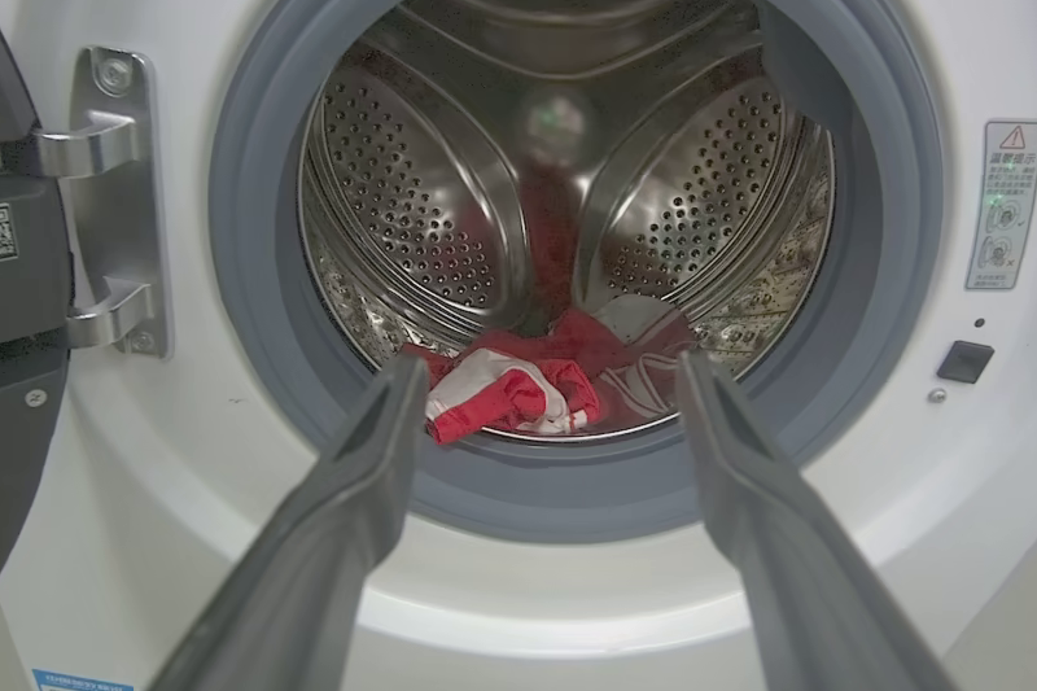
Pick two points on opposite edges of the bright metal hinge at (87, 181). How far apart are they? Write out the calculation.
True size ≈ 12.0 cm
Opposite edges: (78, 57), (100, 345)
Size in the image = √((100 - 78)² + (345 - 57)²) = 289 px
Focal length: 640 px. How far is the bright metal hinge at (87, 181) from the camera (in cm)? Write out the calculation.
Depth = focal length · true size / size in the image = 640 · 12.0 / 289 = 26.6 cm
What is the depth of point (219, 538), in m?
0.364
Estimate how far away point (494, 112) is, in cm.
62.8
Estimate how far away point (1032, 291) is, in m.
0.315
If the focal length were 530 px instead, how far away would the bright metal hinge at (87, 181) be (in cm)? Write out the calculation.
Depth = focal length · true size / size in the image = 530 · 12.0 / 289 = 22.0 cm
